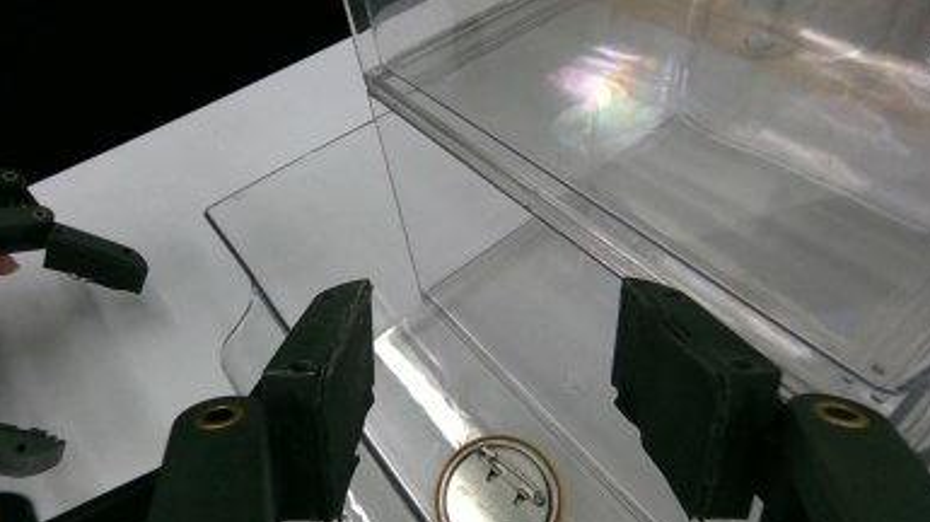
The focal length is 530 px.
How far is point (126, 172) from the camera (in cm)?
33.6
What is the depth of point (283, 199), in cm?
15.9
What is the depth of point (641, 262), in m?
0.10
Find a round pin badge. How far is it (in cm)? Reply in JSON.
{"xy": [496, 501], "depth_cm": 18.8}
